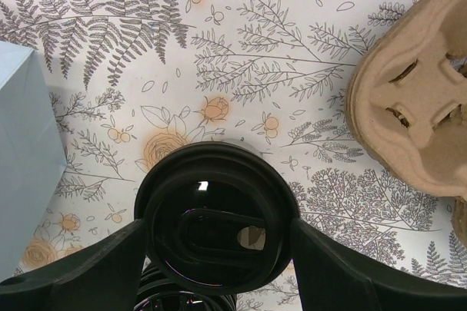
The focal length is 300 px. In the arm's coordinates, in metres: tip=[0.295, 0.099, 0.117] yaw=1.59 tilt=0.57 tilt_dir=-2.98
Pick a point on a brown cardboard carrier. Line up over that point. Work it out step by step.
Brown cardboard carrier: pixel (406, 114)
Spot straight below the gripper: (218, 224)
Offset right in the picture ≈ 0.120 m
Offset up in the picture ≈ 0.049 m
Picture right, in the arm's axes = (cos(yaw), sin(yaw)) = (cos(1.59), sin(1.59)) = (-0.019, 1.000)
Picture up, in the arm's axes = (-sin(yaw), cos(yaw)) = (-1.000, -0.019)
Move = offset right × picture right + offset up × picture up = 0.120 × (-0.019, 1.000) + 0.049 × (-1.000, -0.019) = (-0.051, 0.119) m
Target = tip + move = (0.295, 0.099) + (-0.051, 0.119) = (0.244, 0.218) m
Length of the move = √((-0.051)² + 0.119²) = 0.129 m
Lined up before moving (within 0.02 m)? 0.129 ≥ 0.02, so no
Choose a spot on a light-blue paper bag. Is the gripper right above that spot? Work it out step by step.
Light-blue paper bag: pixel (19, 157)
Spot straight below the gripper: (218, 224)
Offset right in the picture ≈ -0.127 m
Offset up in the picture ≈ 0.026 m
Picture right, in the arm's axes = (cos(yaw), sin(yaw)) = (cos(1.59), sin(1.59)) = (-0.019, 1.000)
Picture up, in the arm's axes = (-sin(yaw), cos(yaw)) = (-1.000, -0.019)
Move = offset right × picture right + offset up × picture up = -0.127 × (-0.019, 1.000) + 0.026 × (-1.000, -0.019) = (-0.024, -0.127) m
Target = tip + move = (0.295, 0.099) + (-0.024, -0.127) = (0.271, -0.028) m
Length of the move = √((-0.024)² + (-0.127)²) = 0.129 m
Lined up (within 0.02 m)? 0.129 ≥ 0.02, so no
